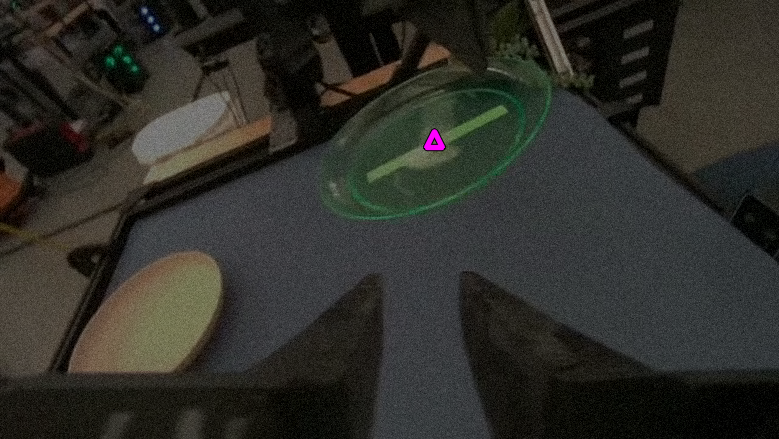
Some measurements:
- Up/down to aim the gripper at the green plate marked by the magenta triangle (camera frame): up
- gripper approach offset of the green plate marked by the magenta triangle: 18.3cm
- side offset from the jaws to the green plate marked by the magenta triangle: 1.8cm right
